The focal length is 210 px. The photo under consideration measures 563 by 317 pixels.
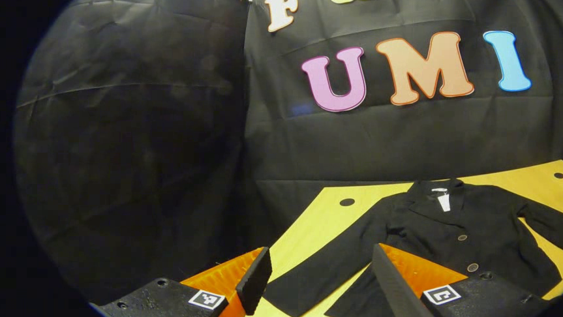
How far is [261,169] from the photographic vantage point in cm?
105.7

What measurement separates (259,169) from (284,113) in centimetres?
34.5

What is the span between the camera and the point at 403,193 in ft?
1.812

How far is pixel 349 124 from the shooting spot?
2.621ft

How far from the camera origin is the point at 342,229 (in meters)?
0.507

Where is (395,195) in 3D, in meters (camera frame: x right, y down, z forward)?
(0.344, 0.135, 0.558)

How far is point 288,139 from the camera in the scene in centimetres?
97.5

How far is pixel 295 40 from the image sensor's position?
0.829m

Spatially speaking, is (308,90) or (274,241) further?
(274,241)

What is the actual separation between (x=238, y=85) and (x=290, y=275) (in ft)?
3.135

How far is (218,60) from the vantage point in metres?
0.851

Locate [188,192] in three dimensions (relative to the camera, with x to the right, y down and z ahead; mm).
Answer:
(-341, 141, 691)

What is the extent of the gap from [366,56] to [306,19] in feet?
1.242

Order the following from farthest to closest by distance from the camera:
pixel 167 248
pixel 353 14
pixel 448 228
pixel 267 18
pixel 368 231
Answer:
1. pixel 267 18
2. pixel 353 14
3. pixel 167 248
4. pixel 368 231
5. pixel 448 228

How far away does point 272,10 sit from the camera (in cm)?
83.7

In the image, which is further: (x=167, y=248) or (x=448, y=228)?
(x=167, y=248)

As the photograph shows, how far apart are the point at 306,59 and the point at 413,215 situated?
2.686 feet

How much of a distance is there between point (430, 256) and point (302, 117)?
788mm

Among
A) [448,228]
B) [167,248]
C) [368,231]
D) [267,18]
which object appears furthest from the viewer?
[267,18]

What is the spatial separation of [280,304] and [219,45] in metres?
1.125

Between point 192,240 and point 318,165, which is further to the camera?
point 318,165

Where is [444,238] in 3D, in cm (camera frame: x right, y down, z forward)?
(33.3, 20.4, 30.6)

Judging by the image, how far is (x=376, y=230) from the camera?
0.435 metres
